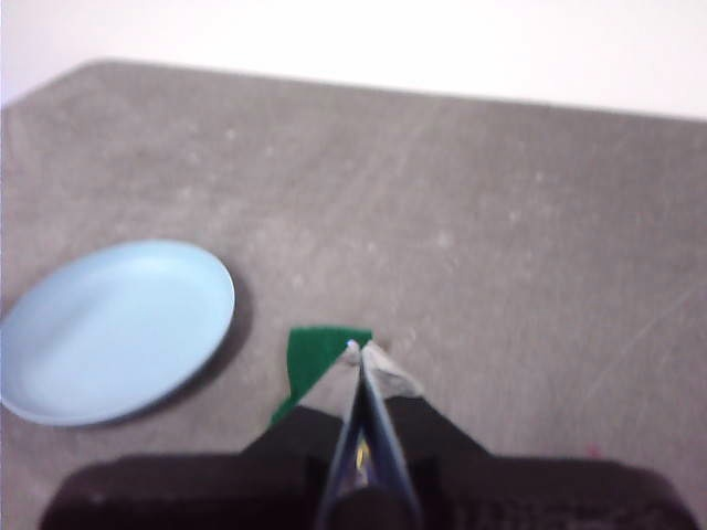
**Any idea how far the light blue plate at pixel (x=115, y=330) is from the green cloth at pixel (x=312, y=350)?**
Straight line: 18.7 centimeters.

